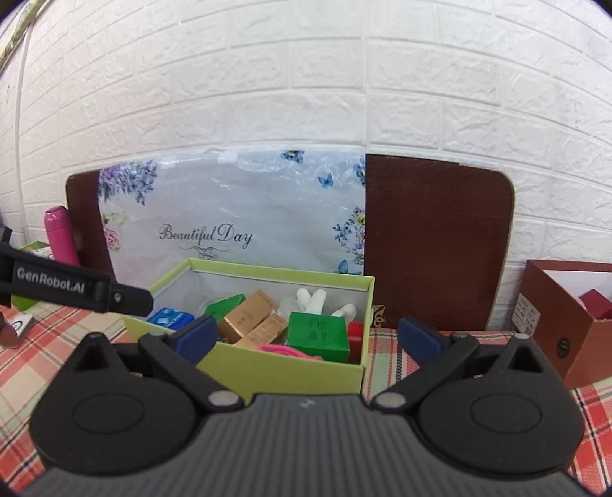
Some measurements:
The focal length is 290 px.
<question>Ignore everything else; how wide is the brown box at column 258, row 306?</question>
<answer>roughly 2.9 cm</answer>
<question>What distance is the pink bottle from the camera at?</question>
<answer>roughly 44.5 cm</answer>
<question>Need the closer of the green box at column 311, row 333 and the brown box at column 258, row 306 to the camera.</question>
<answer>the green box</answer>
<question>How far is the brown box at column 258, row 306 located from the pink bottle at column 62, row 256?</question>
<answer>roughly 49.1 cm</answer>
